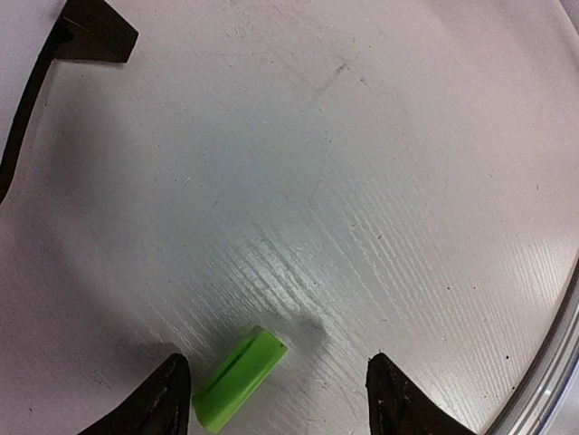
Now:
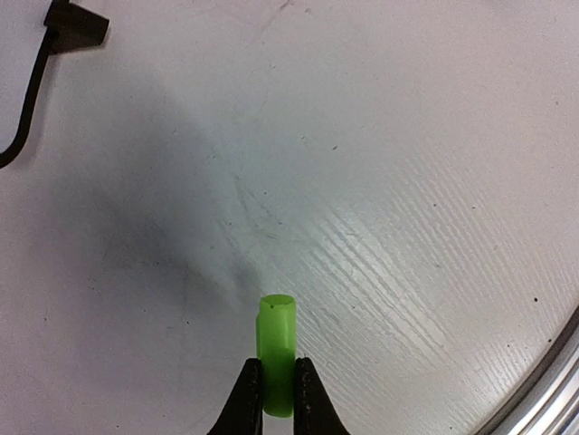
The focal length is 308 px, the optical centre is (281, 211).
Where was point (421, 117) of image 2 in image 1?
[447, 207]
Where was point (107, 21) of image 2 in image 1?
[136, 34]
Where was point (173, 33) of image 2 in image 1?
[217, 70]
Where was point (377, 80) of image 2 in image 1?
[418, 168]
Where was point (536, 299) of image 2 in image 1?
[507, 357]
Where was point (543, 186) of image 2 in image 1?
[522, 263]
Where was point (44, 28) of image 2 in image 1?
[53, 23]
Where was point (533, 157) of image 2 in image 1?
[518, 239]
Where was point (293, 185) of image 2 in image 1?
[340, 274]
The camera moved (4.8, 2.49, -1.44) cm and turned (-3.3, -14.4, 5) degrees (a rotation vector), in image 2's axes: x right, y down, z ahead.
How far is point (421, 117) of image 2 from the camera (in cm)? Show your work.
In image 1: (447, 207)
Lens distortion: too large to triangulate
Depth by eye ≈ 12.5 cm
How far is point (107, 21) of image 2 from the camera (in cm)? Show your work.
In image 1: (136, 34)
Lens distortion: too large to triangulate
Depth by eye ≈ 10.9 cm
